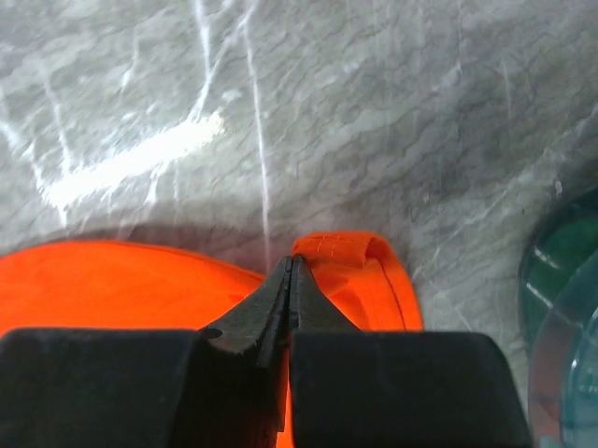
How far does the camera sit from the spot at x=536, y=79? 177 millimetres
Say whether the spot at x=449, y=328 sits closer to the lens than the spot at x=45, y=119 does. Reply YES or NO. NO
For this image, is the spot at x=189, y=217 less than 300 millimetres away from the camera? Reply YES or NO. YES
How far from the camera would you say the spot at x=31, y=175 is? 184 millimetres
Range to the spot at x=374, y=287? 196 millimetres
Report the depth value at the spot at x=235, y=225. 194 millimetres
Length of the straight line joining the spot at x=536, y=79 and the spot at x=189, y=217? 187 millimetres
